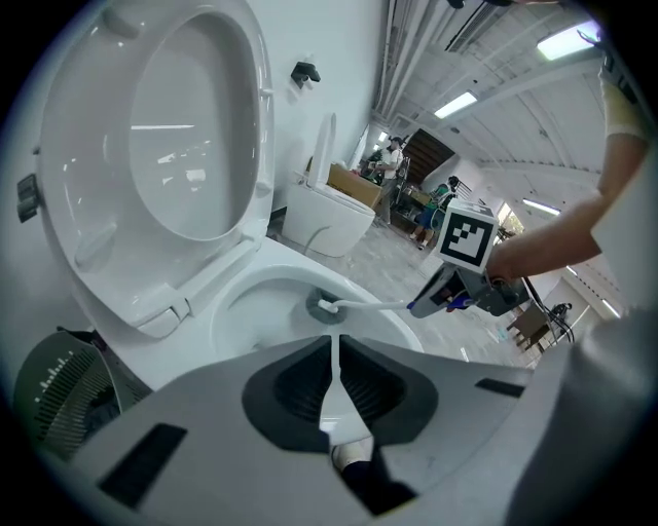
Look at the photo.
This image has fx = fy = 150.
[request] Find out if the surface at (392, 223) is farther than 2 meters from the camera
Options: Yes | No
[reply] Yes
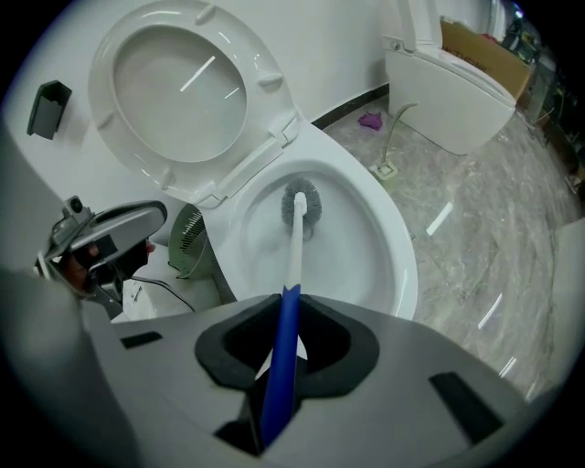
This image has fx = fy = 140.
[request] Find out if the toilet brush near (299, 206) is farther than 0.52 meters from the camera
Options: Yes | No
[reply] No
